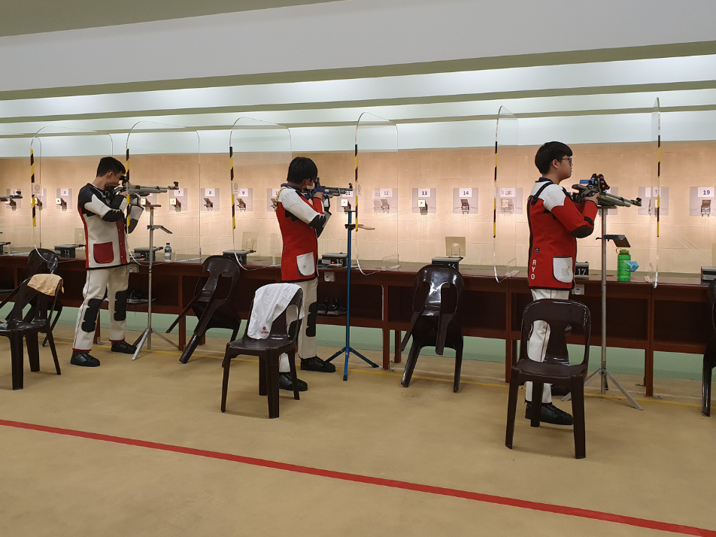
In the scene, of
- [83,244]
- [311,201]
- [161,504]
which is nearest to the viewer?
[161,504]

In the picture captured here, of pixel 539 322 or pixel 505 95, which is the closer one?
pixel 539 322

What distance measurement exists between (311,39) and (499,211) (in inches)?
77.9

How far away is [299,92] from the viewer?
553 centimetres

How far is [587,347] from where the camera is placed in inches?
118

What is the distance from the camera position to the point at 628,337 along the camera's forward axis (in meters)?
4.08

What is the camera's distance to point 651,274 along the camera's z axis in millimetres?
4134

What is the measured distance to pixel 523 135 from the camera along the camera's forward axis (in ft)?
19.5

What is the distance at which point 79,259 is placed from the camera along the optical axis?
5476 mm

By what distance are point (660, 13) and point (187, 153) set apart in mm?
4034

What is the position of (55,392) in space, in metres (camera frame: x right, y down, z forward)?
(-2.00, 0.82, 3.88)

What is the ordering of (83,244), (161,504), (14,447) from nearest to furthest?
(161,504), (14,447), (83,244)

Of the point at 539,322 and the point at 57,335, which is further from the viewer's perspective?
the point at 57,335

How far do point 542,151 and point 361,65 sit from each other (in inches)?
66.7

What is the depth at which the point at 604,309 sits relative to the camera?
3.70 meters

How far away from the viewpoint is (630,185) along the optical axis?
20.0 feet

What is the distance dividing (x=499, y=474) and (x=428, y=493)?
15.7 inches

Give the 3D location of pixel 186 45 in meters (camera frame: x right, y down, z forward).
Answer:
(-1.43, -1.85, 4.89)

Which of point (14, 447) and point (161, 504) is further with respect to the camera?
point (14, 447)

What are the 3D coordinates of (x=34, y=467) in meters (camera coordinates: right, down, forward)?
(-1.48, 0.91, 2.70)

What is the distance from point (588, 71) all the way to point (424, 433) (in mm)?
3266

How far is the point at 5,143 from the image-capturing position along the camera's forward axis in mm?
7123

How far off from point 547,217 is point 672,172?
3.46 m
